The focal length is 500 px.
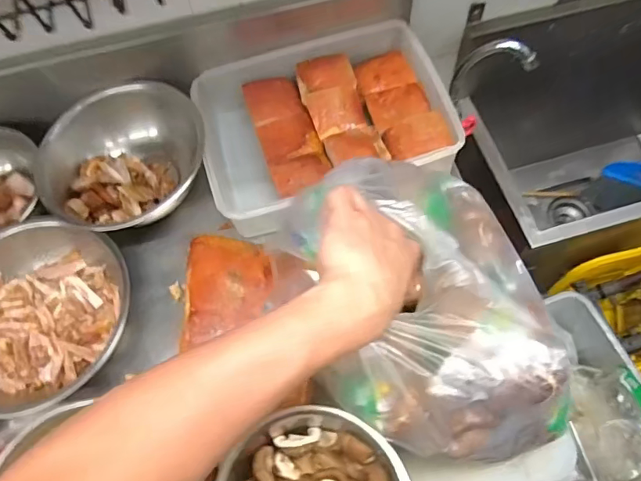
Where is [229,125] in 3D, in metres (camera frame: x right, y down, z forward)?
(-0.141, -0.179, 0.779)

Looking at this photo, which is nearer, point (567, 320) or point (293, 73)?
point (293, 73)

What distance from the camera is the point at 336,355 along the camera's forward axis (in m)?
0.342

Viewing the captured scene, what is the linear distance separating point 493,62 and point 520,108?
0.119 metres

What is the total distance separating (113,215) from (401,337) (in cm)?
46.4

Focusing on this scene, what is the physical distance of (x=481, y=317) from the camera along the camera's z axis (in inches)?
18.32

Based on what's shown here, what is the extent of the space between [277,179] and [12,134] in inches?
14.99

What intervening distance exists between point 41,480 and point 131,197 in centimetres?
52.3

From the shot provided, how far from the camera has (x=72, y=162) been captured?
2.387 feet

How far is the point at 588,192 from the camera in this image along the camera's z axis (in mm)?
1312

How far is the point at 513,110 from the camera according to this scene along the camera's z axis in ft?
3.297

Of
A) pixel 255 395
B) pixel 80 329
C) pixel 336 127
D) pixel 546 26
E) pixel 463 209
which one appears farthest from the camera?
pixel 546 26

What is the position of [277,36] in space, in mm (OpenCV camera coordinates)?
(-67, -319, 782)

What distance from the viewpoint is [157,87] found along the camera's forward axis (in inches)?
27.04

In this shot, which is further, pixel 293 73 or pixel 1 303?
pixel 293 73

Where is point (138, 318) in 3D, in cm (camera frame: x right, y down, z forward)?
(-25.8, 11.1, 71.1)

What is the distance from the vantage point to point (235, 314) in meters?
0.574

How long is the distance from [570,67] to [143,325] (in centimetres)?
87.6

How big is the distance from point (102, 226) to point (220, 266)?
0.196 metres

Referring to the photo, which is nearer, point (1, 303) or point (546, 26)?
point (1, 303)

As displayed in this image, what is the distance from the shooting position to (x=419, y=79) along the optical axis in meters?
0.729

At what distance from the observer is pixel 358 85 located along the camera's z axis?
764 mm

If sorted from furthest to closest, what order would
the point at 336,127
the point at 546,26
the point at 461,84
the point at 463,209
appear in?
the point at 461,84 > the point at 546,26 > the point at 336,127 > the point at 463,209
